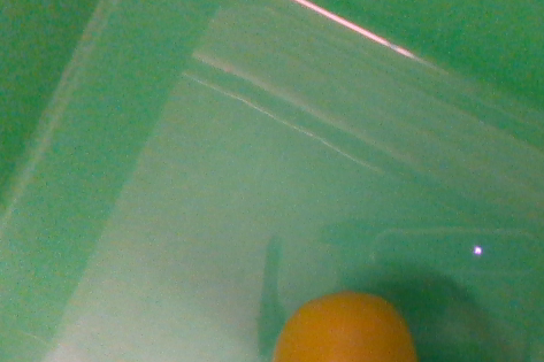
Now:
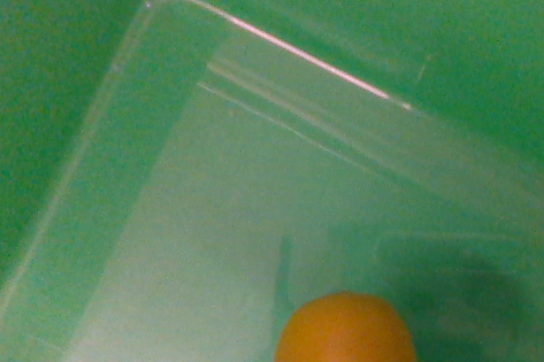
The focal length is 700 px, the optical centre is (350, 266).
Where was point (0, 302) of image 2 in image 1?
out of view
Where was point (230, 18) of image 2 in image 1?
out of view
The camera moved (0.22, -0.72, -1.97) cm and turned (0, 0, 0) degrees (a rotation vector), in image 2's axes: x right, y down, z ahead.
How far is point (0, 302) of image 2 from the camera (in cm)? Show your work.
Match in image 1: out of view, so can't triangulate
Depth by eye ≈ 20.4 cm
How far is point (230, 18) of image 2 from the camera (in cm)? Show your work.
Match in image 1: out of view, so can't triangulate
Depth by eye ≈ 20.0 cm
